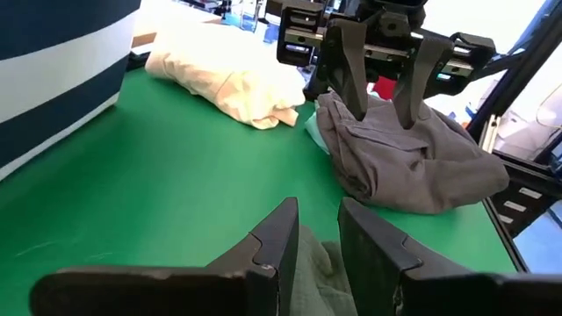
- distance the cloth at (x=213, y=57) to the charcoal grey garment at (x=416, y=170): 39.4 cm.
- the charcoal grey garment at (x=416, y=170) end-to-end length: 26.4 cm.
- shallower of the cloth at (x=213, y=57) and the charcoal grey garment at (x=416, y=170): The charcoal grey garment.
